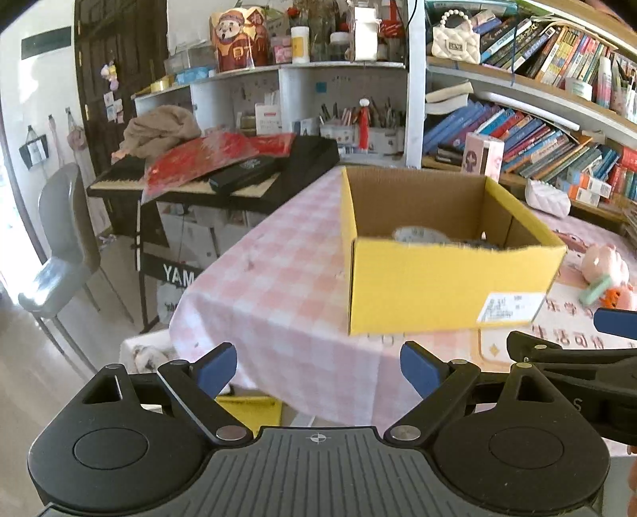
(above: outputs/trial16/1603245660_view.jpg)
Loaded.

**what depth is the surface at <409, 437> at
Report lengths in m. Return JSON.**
{"answer_m": 0.06}

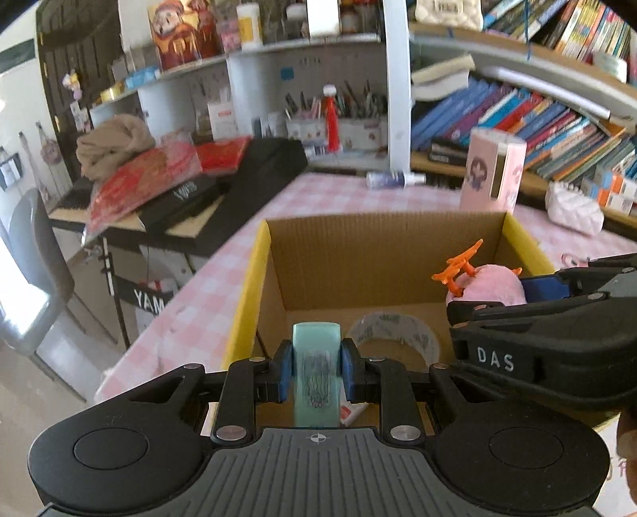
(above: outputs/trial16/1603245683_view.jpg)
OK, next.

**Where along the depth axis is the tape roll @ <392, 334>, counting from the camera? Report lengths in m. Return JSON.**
{"answer_m": 0.28}

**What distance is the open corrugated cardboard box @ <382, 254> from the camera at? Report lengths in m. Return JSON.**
{"answer_m": 0.28}

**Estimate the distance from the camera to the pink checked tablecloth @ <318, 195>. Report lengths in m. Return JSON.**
{"answer_m": 0.55}

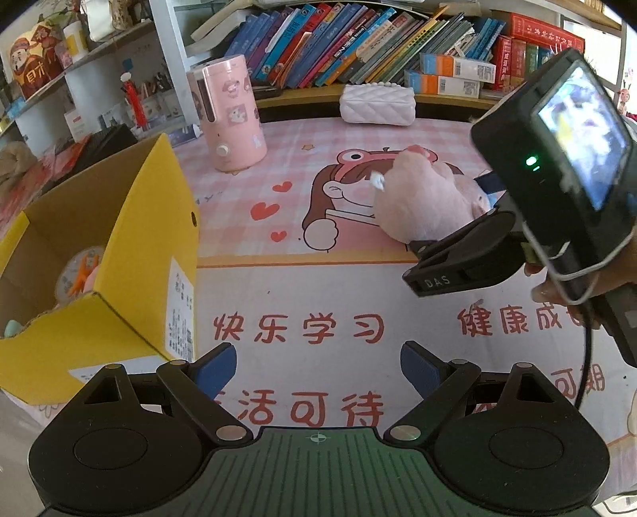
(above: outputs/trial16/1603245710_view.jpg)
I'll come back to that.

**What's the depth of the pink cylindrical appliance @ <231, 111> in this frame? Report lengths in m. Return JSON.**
{"answer_m": 0.33}

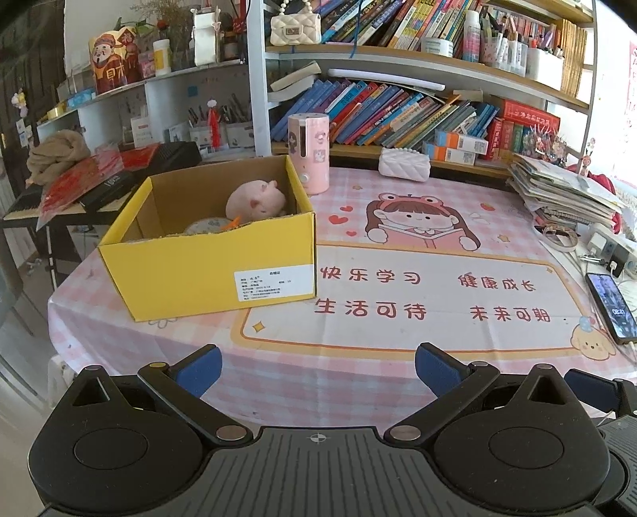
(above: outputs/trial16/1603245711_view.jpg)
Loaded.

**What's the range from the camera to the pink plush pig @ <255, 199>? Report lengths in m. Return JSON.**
{"answer_m": 0.38}

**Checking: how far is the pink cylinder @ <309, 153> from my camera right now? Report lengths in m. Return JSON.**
{"answer_m": 0.54}

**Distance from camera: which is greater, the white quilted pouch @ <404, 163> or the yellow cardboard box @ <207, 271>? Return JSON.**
{"answer": "white quilted pouch"}

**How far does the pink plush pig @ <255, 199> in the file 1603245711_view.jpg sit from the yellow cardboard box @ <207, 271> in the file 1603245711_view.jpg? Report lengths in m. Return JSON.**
{"answer_m": 0.13}

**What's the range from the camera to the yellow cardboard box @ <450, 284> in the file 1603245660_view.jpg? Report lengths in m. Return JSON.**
{"answer_m": 0.26}

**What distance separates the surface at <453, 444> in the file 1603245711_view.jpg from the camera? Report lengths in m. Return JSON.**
{"answer_m": 0.05}

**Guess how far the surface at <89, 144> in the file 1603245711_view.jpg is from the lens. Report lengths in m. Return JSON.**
{"answer_m": 0.85}

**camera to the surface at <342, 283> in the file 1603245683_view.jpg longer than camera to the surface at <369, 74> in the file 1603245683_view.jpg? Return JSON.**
{"answer": false}

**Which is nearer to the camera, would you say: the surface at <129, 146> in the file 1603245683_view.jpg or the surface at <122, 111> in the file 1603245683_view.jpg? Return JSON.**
{"answer": "surface at <129, 146> in the file 1603245683_view.jpg"}

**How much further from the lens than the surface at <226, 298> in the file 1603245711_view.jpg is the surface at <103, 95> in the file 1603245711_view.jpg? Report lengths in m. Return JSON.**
{"answer_m": 0.36}

